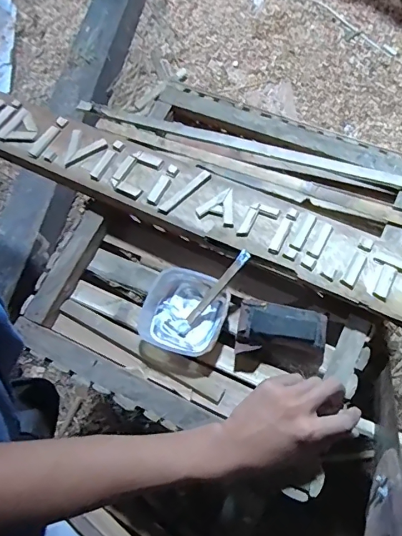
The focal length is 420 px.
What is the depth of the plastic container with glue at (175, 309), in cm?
51.2
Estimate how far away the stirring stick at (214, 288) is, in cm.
49.2
